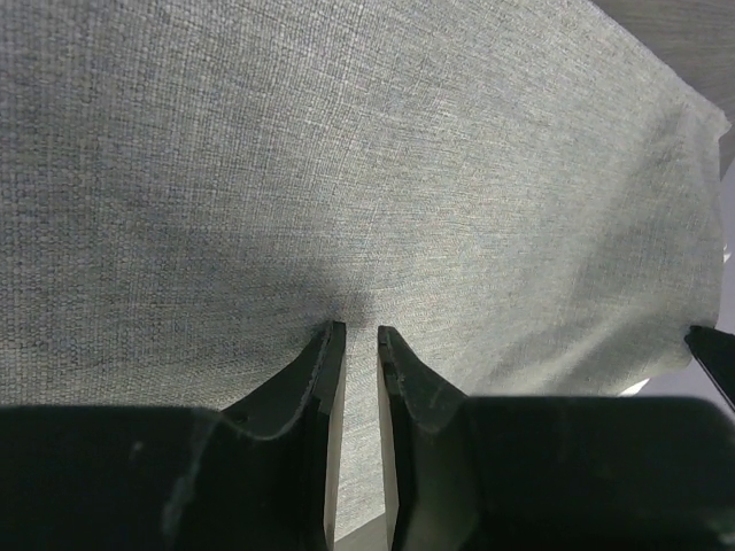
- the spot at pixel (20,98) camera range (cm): 7
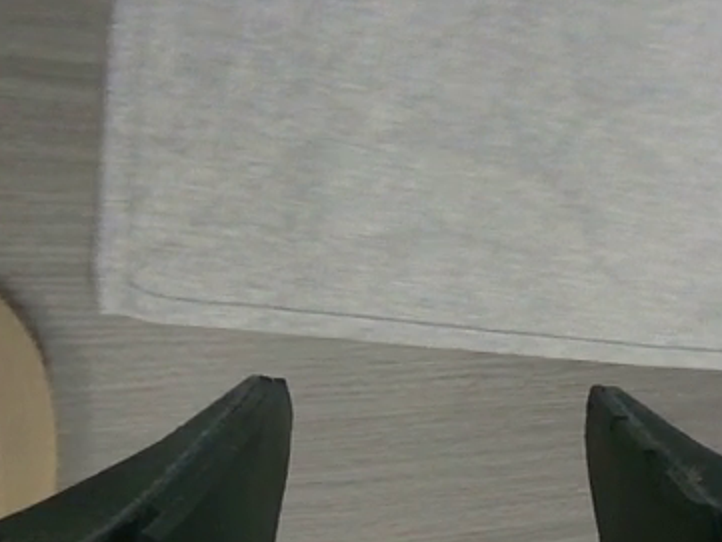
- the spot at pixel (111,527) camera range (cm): 8
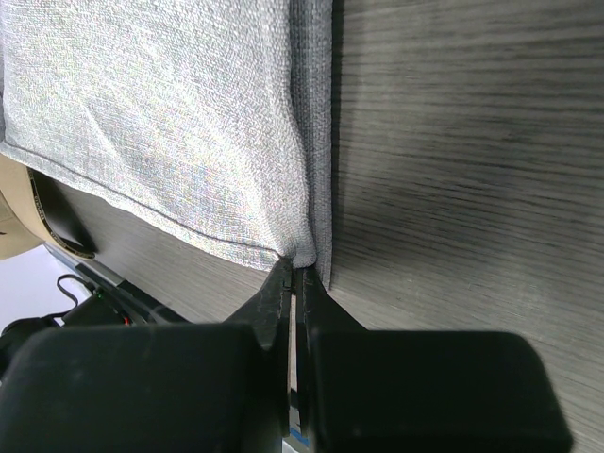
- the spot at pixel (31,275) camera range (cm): 70
